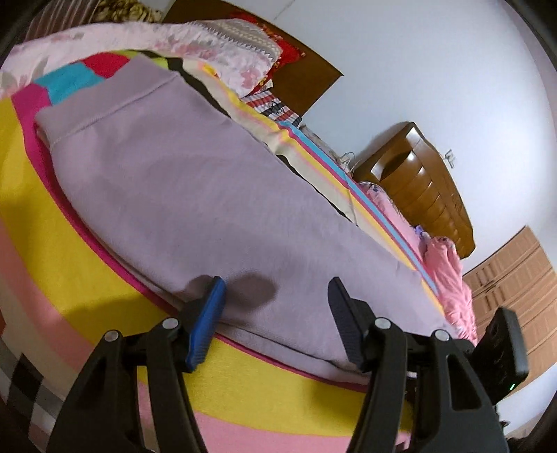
Q1. is the camera less than 5 cm away from the spot at 412,352
A1. no

Q2. What's nearer the camera in this picture, the spot at 410,241 or the spot at 193,143?
A2. I'd say the spot at 193,143.

Q3. In this picture, how far from the camera is the spot at 118,249?
A3. Its depth is about 9.6 cm.

Q4. please estimate depth for the spot at 190,103
A4. Roughly 15.9 cm.

Q5. Who's farther from the camera here, the spot at 190,127 or the spot at 225,395?
A5. The spot at 190,127 sits farther back.

